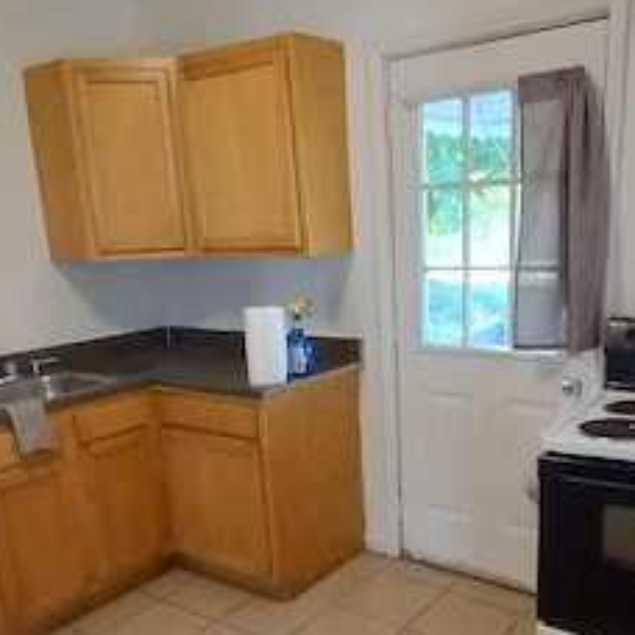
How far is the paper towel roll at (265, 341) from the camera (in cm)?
260.7
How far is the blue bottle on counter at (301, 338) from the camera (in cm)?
277.7
